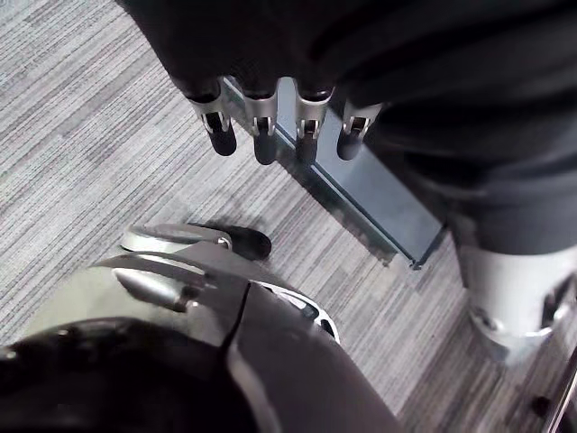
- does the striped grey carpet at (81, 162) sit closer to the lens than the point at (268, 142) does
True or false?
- False
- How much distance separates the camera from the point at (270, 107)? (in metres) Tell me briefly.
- The z-distance from the camera to the point at (270, 107) is 0.131 metres.
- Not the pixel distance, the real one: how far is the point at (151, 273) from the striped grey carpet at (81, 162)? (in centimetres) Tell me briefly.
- distance from the point at (151, 273) to the striped grey carpet at (81, 162) is roughly 50.2 centimetres
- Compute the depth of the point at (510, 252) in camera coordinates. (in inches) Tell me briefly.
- Looking through the camera, the point at (510, 252) is about 3.1 inches away.
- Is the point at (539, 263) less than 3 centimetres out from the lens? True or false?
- False
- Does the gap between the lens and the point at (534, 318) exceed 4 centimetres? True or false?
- True
